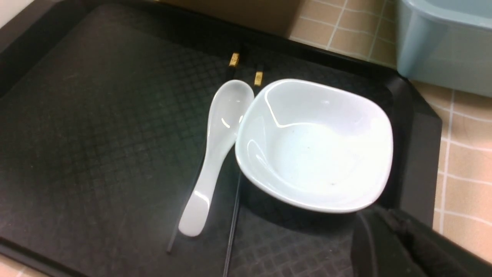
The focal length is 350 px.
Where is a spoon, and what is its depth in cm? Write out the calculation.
Position in the image: (235, 95)
Edge pixels: (181, 232), (240, 81)
Span in pixels = √((240 − 181)² + (232 − 81)²) = 162 px
True span ≈ 14.8 cm
Depth = focal length × true span ÷ span in pixels = 350 × 14.8 ÷ 162 = 32.0 cm
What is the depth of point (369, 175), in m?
0.293
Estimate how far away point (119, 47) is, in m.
0.396
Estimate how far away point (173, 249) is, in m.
0.277
